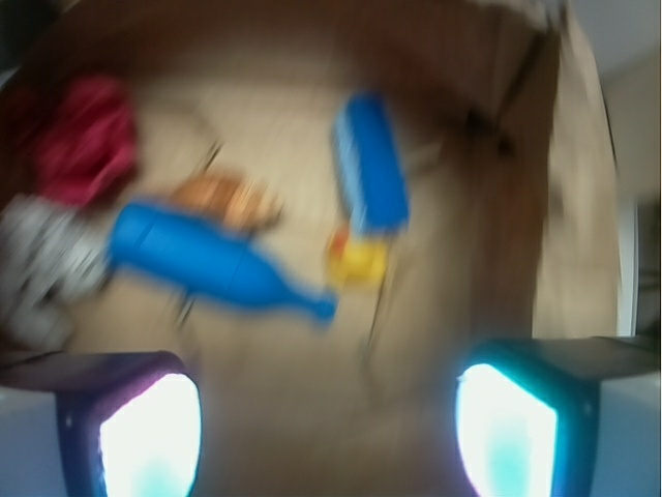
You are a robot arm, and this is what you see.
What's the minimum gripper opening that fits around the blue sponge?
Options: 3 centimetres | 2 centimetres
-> 3 centimetres
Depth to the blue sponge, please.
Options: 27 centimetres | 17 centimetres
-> 17 centimetres
